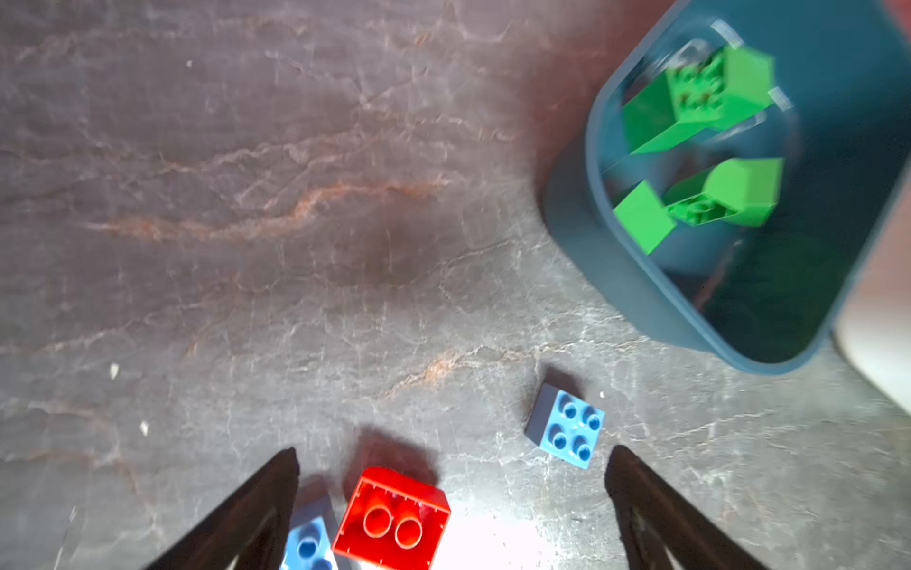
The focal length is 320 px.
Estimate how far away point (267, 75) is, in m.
0.178
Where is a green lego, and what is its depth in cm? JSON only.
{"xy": [732, 193], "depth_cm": 19.9}
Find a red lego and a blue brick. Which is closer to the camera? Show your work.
Red lego: at (396, 515), depth ~ 15.5 cm
Blue brick: at (564, 422), depth ~ 17.9 cm
Compare the depths: 15.5 < 17.9
Closer: red lego
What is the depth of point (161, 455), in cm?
15.3
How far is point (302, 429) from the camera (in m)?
0.167
